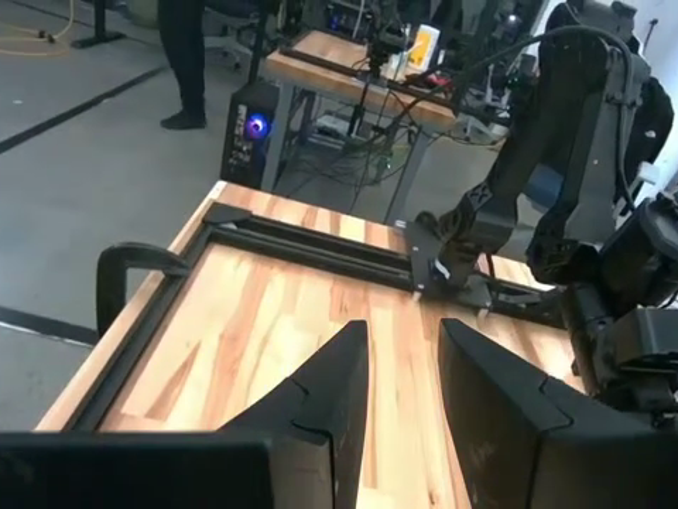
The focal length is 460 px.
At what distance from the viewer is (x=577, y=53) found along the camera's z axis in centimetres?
44.1

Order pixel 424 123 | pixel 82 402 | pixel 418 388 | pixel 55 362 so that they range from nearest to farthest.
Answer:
pixel 82 402, pixel 418 388, pixel 55 362, pixel 424 123

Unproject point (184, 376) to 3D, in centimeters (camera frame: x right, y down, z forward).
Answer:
(-15.4, 12.2, 46.4)

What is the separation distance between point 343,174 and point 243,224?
7.232 feet

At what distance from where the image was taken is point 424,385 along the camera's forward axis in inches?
21.12

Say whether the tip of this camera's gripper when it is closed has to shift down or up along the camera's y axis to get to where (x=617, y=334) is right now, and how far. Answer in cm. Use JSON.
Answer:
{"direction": "down", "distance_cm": 3.7}

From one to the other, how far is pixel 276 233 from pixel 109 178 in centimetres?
202.9

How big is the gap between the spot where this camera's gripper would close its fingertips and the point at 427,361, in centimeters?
48.6

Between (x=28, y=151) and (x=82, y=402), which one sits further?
(x=28, y=151)

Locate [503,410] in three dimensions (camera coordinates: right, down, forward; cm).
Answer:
(2.5, 2.4, 6.7)

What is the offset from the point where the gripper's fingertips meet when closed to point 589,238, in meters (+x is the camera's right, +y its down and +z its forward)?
(0.203, -0.034, 0.279)

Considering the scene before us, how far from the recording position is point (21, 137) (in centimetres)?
252.1

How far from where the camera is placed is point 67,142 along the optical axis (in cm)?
259.9

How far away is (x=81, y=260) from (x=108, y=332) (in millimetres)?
1588

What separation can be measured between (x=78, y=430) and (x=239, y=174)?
2.33 meters

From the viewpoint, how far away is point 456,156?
3.85 m

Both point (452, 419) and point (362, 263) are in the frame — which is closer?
point (452, 419)

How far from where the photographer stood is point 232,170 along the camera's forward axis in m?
2.62

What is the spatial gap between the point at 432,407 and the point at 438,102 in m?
1.62

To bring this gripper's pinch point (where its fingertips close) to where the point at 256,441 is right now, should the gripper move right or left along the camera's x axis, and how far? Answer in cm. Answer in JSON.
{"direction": "left", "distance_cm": 2.3}

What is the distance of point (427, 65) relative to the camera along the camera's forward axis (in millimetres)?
2395

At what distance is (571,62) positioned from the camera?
0.45 metres

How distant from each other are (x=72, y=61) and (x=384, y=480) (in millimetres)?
4173

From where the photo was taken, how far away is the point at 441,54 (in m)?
2.55

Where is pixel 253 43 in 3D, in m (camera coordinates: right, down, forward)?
(-0.777, -1.937, 4.249)

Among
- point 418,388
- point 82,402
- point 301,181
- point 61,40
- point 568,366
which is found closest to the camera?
point 82,402
